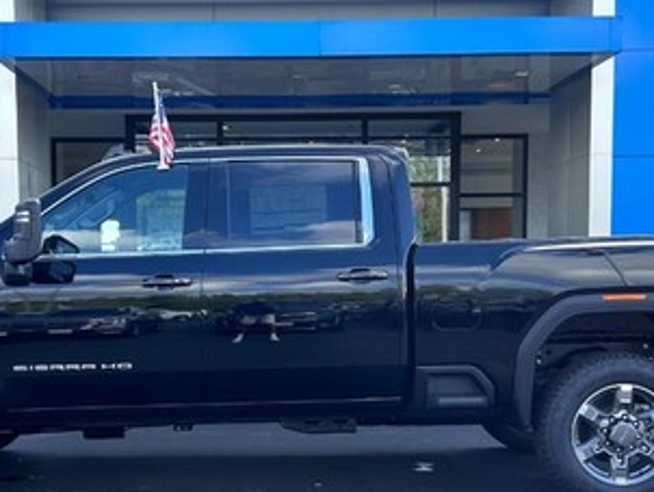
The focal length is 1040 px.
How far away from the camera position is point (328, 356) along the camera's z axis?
6087 mm

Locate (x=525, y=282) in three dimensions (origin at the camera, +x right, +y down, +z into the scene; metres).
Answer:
(1.15, 0.22, 6.17)

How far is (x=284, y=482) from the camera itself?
707cm

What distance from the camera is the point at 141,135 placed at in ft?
54.0

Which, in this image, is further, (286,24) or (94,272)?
(286,24)

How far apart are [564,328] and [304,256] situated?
5.39 ft

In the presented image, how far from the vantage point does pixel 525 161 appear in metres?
17.5

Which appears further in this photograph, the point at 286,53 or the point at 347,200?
the point at 286,53

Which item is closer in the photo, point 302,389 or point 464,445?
point 302,389

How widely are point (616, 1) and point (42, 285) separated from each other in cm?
922

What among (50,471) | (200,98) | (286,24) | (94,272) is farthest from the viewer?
(200,98)

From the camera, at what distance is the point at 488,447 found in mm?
8361

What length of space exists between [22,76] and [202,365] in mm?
8305

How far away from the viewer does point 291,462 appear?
305 inches

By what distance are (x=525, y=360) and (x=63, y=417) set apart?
273cm

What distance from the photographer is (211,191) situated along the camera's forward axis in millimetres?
6308

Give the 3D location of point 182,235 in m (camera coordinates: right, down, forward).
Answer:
(-0.86, -0.06, 6.19)

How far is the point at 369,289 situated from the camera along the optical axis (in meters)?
6.10

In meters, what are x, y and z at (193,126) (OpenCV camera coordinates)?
(-2.07, -1.84, 16.26)

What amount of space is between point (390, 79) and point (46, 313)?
29.3 feet

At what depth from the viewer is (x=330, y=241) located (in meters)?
6.27

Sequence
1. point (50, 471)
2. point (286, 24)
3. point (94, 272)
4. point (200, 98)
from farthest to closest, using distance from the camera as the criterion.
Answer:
point (200, 98) → point (286, 24) → point (50, 471) → point (94, 272)

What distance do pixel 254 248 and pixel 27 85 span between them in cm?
830
